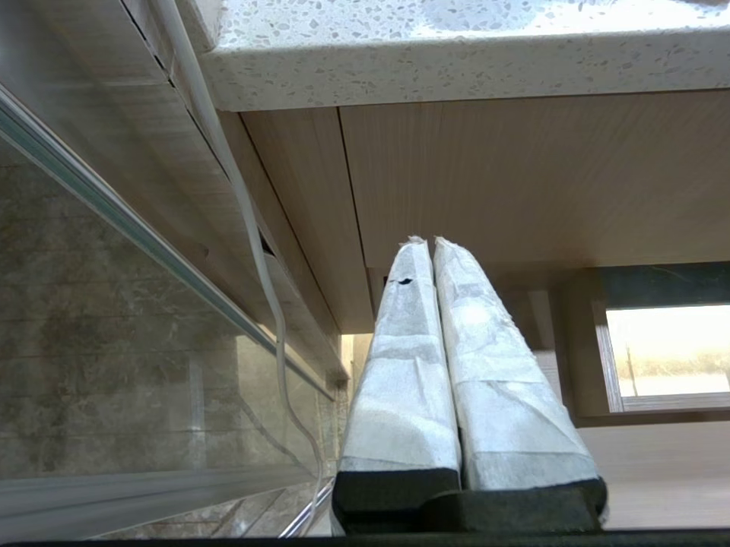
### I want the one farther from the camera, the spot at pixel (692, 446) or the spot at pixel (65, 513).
The spot at pixel (692, 446)

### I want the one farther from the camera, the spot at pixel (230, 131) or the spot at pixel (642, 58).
The spot at pixel (230, 131)

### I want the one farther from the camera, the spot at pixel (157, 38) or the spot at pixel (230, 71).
The spot at pixel (230, 71)

